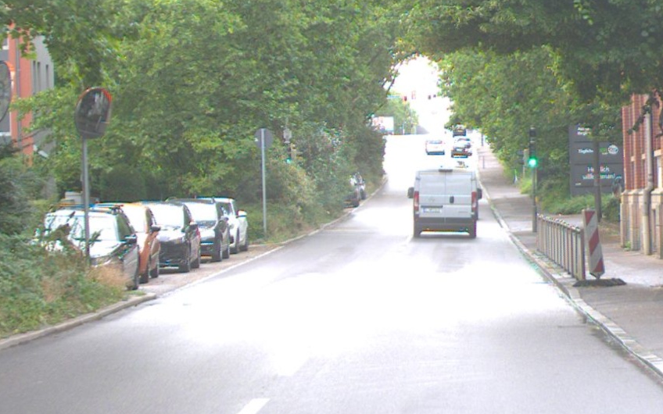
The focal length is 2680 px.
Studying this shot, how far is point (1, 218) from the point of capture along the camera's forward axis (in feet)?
120

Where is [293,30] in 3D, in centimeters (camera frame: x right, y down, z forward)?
(-107, -504, 7730)

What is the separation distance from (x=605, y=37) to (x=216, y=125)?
121 feet

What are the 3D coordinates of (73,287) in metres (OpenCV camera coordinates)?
(-3.39, 1.05, 35.45)

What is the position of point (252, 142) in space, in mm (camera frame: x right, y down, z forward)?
(-2213, -1802, 75807)

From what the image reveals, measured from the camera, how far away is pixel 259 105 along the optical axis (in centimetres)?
7731

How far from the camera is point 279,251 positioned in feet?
215

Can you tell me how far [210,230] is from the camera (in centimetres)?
5635

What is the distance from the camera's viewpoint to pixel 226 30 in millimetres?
74951

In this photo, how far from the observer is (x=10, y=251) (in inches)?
1330

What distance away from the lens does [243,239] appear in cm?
6281

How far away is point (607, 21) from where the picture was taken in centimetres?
3972

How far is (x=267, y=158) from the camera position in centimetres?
7621
